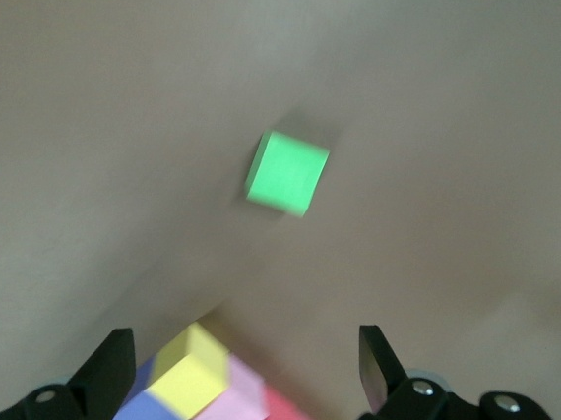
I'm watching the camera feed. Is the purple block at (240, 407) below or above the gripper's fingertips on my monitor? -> Below.
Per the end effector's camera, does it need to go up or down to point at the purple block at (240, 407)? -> Down.
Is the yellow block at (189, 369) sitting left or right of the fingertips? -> Left.
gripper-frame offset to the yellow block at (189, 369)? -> 2.9 inches to the left; 6.0 inches down; 8.7 inches forward.
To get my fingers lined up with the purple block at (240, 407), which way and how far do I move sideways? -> 0.9 inches to the left.
